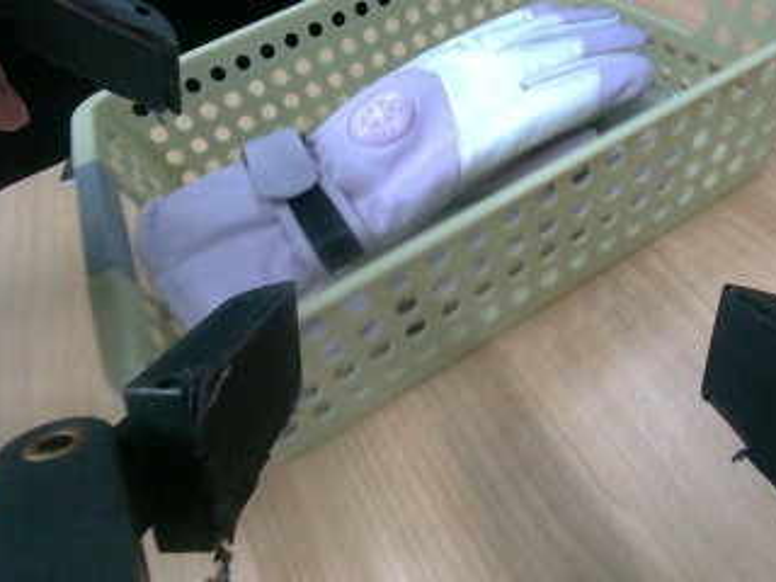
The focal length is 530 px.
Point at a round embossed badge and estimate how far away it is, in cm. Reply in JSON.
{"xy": [384, 115], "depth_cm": 22.5}
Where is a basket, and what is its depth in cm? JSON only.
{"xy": [413, 309], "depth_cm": 18.3}
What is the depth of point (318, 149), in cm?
23.0
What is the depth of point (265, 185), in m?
0.21
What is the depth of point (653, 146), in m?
0.19
